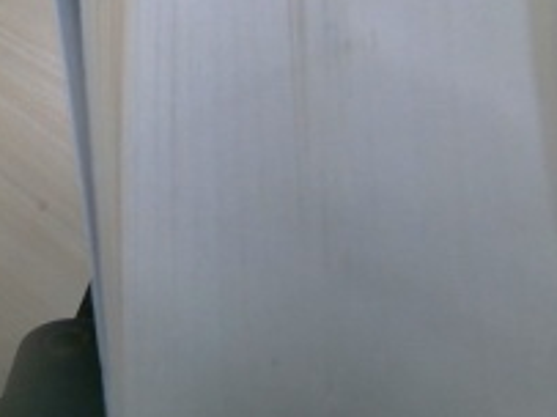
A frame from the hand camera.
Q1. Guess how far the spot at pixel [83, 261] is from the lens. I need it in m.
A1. 0.331 m

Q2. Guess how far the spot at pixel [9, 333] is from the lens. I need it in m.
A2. 0.320 m

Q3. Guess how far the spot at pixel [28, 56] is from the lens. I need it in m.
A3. 0.356 m

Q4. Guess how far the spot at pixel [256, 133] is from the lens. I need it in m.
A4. 0.066 m

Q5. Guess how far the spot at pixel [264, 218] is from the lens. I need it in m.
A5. 0.065 m

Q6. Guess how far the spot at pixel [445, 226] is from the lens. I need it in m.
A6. 0.066 m

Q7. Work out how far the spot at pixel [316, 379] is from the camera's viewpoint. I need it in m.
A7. 0.063 m

